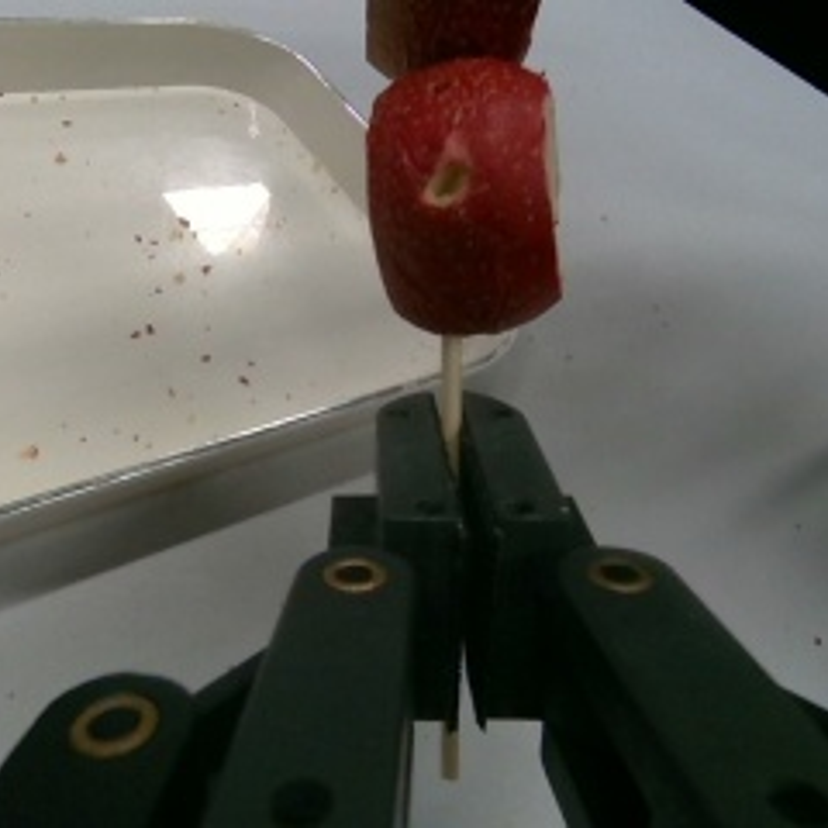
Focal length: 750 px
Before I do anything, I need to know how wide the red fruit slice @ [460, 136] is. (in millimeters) 19 millimeters
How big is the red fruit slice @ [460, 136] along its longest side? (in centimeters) 2.8 centimeters
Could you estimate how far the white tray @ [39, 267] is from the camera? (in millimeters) 164 millimeters
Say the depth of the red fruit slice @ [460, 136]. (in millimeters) 75 millimeters
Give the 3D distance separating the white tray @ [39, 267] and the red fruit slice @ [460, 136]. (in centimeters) 12.0 centimeters
